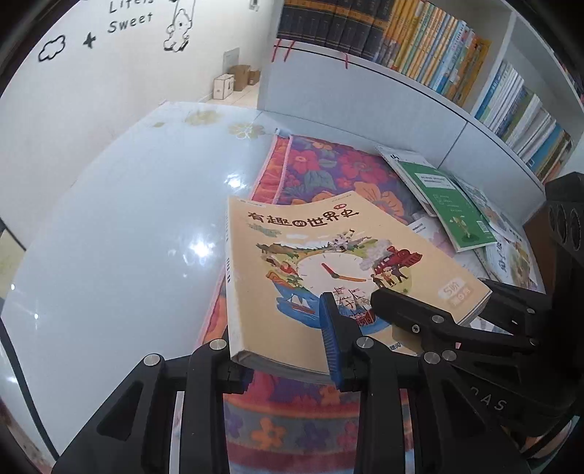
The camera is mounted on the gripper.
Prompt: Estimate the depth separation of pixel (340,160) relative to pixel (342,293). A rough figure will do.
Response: ~8 inches

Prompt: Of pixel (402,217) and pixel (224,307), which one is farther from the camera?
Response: pixel (402,217)

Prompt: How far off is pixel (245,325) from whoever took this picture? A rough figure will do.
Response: ~4 inches

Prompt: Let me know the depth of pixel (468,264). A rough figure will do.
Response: ~11 inches

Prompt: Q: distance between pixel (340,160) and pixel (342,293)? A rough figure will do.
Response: ~11 inches

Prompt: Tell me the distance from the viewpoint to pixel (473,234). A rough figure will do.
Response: ~11 inches

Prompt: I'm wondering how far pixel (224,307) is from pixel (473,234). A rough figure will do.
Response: ~15 inches

